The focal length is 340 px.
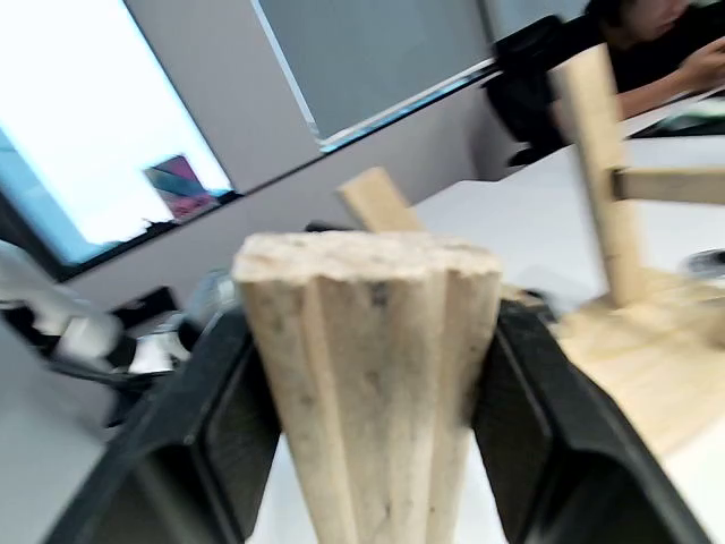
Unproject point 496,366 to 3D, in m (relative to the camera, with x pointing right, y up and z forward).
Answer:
(0.025, -0.015, 0.066)

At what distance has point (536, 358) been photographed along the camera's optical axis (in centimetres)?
6.1

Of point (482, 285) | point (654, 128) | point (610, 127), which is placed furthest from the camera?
point (654, 128)

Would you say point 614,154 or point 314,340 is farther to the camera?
point 614,154

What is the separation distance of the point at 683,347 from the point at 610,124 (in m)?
0.195

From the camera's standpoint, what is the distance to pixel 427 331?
0.201 ft

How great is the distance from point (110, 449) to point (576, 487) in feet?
0.237

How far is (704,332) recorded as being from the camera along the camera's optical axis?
0.289 m

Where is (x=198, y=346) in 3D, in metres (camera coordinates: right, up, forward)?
(-0.031, -0.010, 0.063)

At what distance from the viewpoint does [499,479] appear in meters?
0.067

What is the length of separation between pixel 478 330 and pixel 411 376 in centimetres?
1.5

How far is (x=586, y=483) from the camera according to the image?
53 millimetres

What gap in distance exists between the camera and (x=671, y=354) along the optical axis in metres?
0.287

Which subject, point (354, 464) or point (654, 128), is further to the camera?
point (654, 128)

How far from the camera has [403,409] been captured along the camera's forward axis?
0.230 feet

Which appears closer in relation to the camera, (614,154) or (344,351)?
(344,351)

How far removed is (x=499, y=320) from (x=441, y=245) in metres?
0.020

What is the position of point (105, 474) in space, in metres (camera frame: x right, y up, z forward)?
(-0.037, -0.026, 0.049)

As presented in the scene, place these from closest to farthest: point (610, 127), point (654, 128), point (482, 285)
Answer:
point (482, 285)
point (610, 127)
point (654, 128)

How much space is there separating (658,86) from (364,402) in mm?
1216

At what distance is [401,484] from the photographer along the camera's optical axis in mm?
83

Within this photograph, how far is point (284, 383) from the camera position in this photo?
6.5cm
